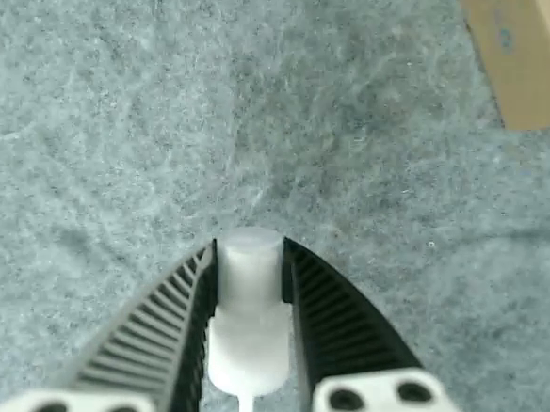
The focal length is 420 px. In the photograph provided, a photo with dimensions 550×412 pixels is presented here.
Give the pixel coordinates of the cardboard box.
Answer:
(530,46)

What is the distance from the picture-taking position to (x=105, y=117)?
0.197 m

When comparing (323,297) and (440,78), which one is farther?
(440,78)

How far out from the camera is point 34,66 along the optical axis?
19.7cm

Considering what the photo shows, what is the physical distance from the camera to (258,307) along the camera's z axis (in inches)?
4.95

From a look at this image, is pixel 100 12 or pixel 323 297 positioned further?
pixel 100 12

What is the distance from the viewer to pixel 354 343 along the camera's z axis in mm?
91

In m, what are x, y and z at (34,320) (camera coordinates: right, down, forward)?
(-0.119, 0.057, 0.211)

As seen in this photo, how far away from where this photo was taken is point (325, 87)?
18.8 cm

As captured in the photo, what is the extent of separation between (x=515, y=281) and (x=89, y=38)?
222 mm

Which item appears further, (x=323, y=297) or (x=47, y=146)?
(x=47, y=146)

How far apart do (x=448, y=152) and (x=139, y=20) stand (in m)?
0.150

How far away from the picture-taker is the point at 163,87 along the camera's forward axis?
0.193 metres

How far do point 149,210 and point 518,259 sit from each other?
0.557ft

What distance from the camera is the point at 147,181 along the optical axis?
0.198 metres

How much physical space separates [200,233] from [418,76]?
12.0cm

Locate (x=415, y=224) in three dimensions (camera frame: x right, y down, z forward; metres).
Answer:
(0.064, 0.008, 0.192)

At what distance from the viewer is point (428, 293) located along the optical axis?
0.641ft
